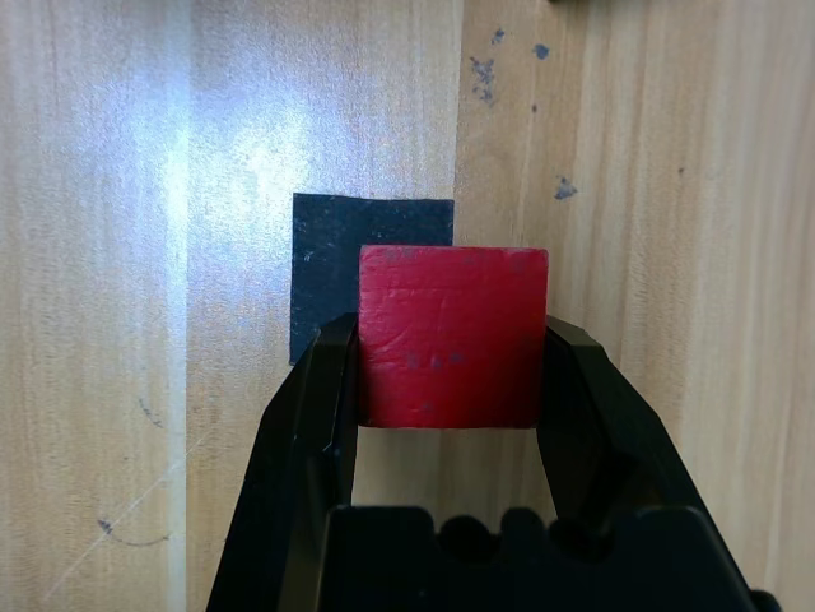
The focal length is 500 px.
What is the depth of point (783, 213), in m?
0.165
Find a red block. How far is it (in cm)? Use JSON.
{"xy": [451, 315], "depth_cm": 11.6}
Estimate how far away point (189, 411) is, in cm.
15.8
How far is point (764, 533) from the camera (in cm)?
17.4
